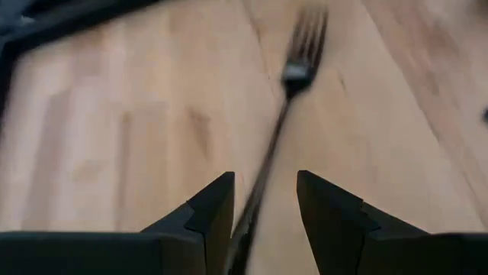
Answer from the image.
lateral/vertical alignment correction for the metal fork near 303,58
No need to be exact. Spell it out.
thirty-five millimetres to the right and fifty millimetres up

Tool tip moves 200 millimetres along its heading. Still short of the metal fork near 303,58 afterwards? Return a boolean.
false

